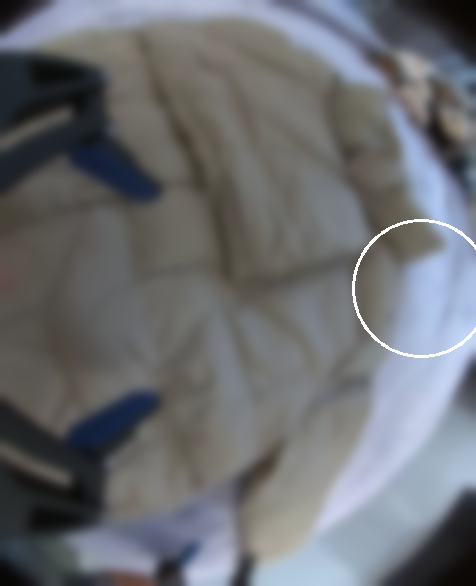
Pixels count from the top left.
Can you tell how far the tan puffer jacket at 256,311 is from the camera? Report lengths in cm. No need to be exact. About 16 cm.
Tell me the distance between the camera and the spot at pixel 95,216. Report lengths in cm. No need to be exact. About 12 cm.
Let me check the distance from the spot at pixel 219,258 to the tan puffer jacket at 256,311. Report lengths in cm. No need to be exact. About 5 cm.
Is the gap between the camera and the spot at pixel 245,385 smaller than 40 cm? Yes.
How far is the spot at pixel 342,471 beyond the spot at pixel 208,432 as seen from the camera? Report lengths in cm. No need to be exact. About 10 cm.
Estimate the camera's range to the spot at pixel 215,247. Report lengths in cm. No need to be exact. About 15 cm.
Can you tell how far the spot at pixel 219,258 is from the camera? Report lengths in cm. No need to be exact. About 15 cm.
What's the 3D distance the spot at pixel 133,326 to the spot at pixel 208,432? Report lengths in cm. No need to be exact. About 9 cm.
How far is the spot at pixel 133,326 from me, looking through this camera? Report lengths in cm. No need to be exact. About 13 cm.
